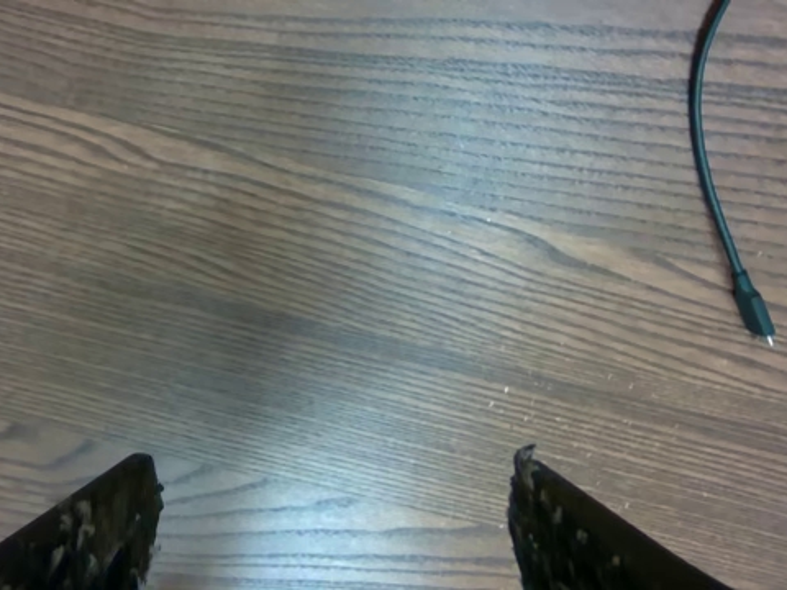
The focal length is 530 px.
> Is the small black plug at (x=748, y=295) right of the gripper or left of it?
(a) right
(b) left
a
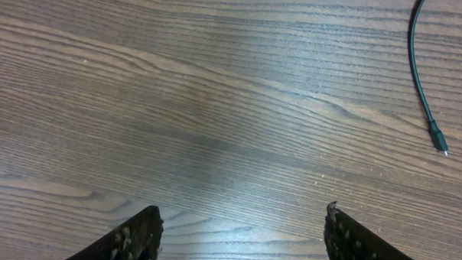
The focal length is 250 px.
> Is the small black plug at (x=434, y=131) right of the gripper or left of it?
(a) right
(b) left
a
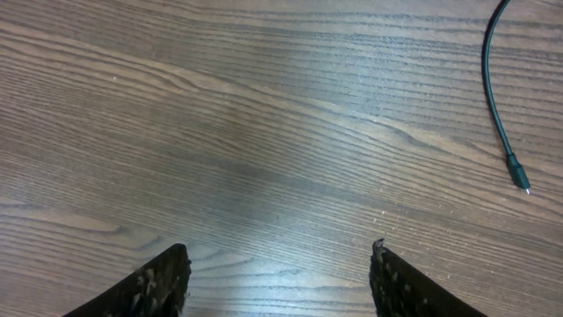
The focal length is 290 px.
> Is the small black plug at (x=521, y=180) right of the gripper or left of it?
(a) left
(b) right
b
